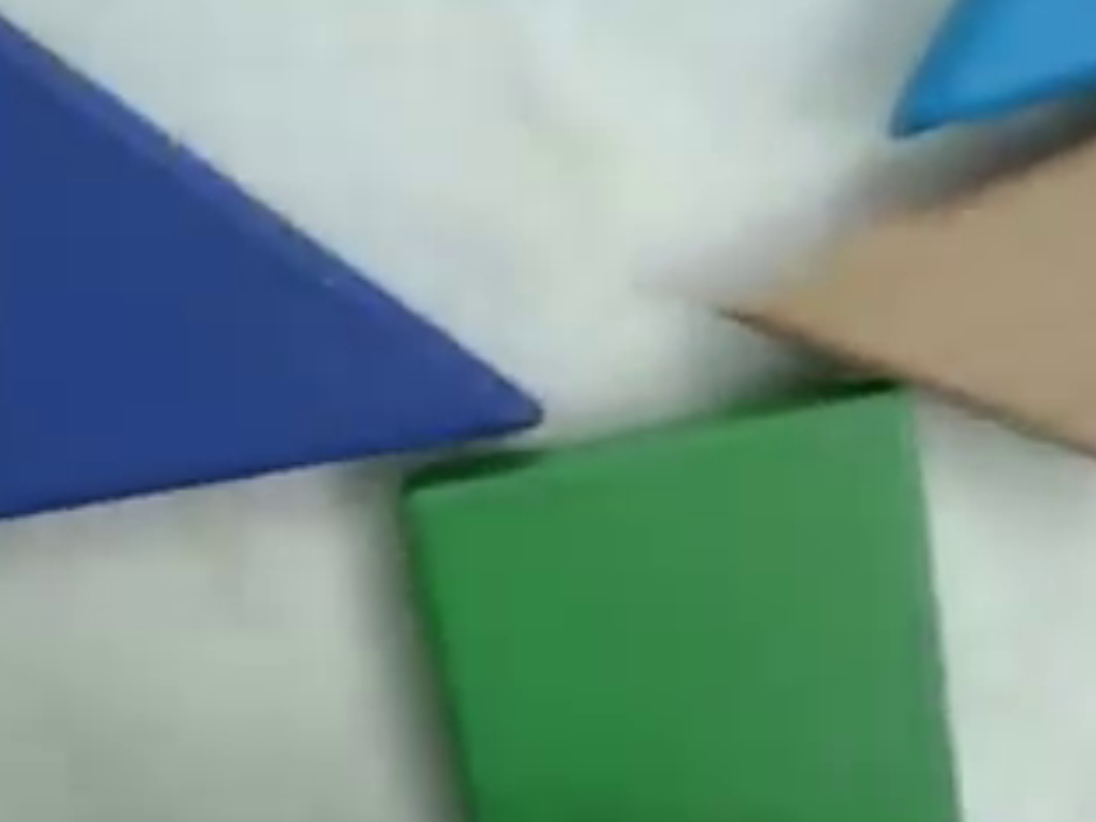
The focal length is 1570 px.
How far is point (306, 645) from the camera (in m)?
0.12
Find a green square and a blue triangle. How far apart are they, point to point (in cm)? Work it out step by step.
Green square: pixel (677, 613), depth ≈ 11.1 cm
Blue triangle: pixel (75, 316), depth ≈ 10.8 cm
Difference in the image plane ≈ 4.6 cm
Depth difference = 11.1 - 10.8 = 0.3 cm
Straight-line distance = sqrt(difference in the image plane^2 + depth difference^2) = sqrt(4.6^2 + 0.3^2) = 4.6 cm
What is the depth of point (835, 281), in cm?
10.3
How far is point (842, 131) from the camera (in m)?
0.11
